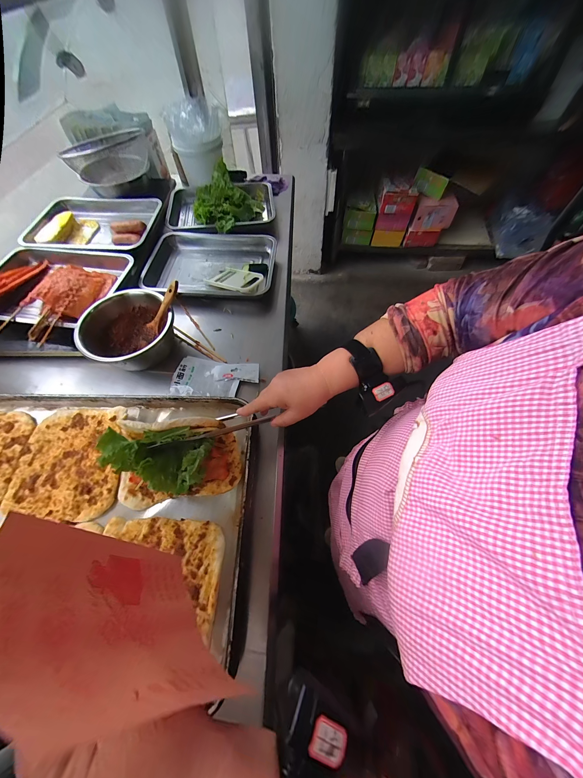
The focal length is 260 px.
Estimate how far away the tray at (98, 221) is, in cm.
78.9
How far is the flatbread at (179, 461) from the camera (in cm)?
39.8
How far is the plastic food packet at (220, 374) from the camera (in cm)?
57.9
